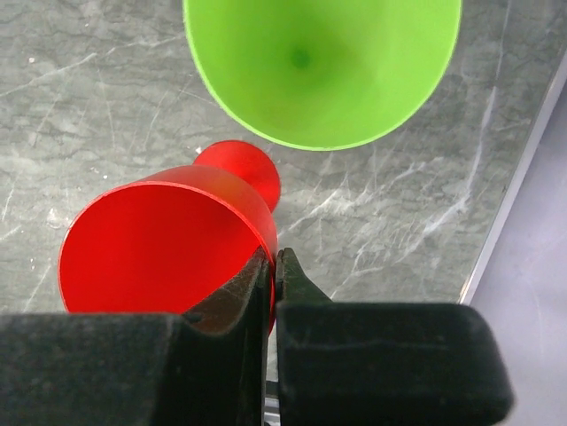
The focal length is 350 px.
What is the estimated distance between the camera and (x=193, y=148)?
27.6 cm

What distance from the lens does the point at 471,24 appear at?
10.15 inches

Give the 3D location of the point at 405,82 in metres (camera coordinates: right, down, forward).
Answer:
(0.043, -0.047, 0.128)

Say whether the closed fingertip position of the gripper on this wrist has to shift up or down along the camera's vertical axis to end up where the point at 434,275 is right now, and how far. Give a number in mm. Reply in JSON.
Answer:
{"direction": "down", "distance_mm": 43}

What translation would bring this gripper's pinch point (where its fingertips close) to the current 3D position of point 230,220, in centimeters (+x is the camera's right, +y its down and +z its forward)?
(-3.0, -1.1, 4.6)

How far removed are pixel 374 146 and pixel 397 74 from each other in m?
0.15

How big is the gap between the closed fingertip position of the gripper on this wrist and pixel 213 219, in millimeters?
59

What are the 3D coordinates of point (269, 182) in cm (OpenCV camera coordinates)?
(-1.7, -2.3, 28.3)

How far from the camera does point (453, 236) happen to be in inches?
12.19

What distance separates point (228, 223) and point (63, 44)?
0.19 metres

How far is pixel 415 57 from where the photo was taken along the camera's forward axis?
5.02 inches

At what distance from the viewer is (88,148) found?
272 mm

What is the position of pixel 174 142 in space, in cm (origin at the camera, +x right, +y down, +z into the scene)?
(-9.1, -5.4, 27.4)

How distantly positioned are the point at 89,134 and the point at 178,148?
69 millimetres

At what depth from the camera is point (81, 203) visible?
28.5 centimetres

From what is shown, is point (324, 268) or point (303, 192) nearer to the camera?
point (303, 192)

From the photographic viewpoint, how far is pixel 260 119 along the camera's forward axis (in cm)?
12.1

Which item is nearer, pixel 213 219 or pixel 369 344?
pixel 369 344

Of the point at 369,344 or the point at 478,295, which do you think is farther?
the point at 478,295

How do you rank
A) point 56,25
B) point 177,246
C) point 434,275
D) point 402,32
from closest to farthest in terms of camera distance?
point 402,32 < point 177,246 < point 56,25 < point 434,275

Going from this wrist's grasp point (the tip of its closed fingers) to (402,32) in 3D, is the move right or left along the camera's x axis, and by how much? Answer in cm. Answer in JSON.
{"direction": "right", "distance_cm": 4.8}

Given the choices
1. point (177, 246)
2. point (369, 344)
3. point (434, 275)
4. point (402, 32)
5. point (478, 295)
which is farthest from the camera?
point (478, 295)

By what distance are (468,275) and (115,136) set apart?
1.081ft

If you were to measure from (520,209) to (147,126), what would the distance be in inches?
13.08

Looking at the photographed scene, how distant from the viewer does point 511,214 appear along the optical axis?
1.047 feet

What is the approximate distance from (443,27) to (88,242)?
15.4cm

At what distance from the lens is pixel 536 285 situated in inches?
11.78
